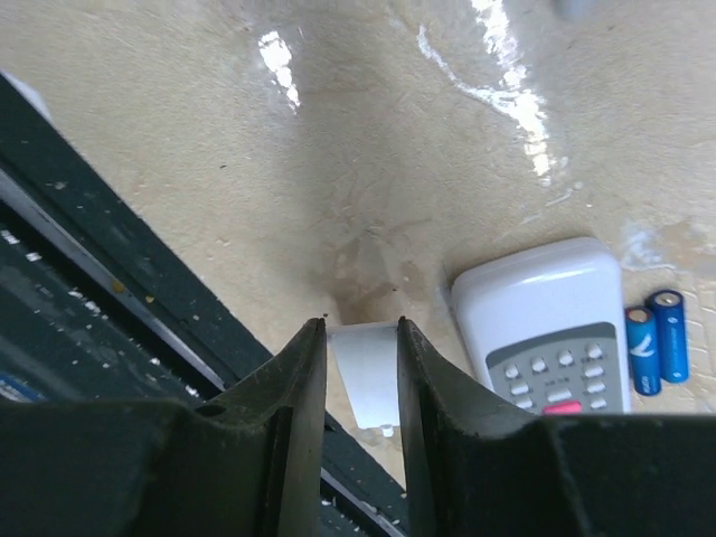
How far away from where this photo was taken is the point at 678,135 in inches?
5.02

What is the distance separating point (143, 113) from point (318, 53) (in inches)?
2.11

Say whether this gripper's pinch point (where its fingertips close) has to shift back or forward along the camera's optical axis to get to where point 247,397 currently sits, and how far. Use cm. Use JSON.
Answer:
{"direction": "back", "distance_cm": 6.8}

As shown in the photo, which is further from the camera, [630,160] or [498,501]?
[630,160]

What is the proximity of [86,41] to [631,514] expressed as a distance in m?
0.148

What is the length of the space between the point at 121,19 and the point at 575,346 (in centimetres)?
16.9

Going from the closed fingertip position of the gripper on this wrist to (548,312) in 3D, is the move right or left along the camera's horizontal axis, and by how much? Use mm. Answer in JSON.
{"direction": "right", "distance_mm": 62}

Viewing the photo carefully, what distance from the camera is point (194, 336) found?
0.636ft

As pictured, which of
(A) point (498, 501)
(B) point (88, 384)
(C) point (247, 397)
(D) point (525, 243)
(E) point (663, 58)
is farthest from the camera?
(B) point (88, 384)

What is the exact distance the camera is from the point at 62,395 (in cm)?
18.9

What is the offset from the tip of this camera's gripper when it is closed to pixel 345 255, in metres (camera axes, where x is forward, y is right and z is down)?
(0.003, -0.006, -0.025)

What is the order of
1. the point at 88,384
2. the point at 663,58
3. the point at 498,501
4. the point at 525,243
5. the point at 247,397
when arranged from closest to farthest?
the point at 498,501 < the point at 247,397 < the point at 663,58 < the point at 525,243 < the point at 88,384

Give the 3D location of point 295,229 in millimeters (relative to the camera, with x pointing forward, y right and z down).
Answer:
(147, -24, -15)

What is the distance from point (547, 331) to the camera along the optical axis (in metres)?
0.149

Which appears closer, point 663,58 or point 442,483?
point 442,483

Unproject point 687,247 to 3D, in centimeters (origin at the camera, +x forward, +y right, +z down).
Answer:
(14.9, 11.0, -0.9)

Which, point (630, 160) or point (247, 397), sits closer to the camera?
point (247, 397)

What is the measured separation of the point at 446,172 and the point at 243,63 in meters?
0.066

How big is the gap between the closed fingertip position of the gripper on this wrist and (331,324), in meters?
0.024

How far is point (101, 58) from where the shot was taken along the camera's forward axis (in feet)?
0.385

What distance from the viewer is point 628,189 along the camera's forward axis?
0.450 ft

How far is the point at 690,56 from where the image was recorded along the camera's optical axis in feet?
0.379

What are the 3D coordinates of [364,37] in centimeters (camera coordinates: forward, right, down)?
(11.4, -0.1, -6.2)

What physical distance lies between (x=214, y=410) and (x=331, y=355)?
0.106 meters

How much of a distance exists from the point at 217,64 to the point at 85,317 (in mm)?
109

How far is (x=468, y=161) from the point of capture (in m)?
0.133

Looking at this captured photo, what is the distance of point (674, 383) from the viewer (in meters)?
0.174
